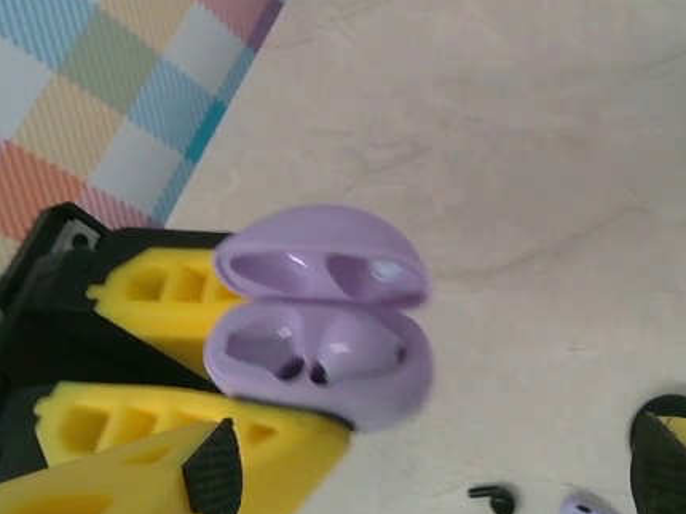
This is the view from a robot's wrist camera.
Would you need to subtract from the lilac earbud near (583, 508)'s x-coordinate to reach the centre's x? Answer: yes
Drag the lilac earbud near (583, 508) horizontally toward the nearest side edge of the frame. Which of its sides is at the front, right or left? Answer: right
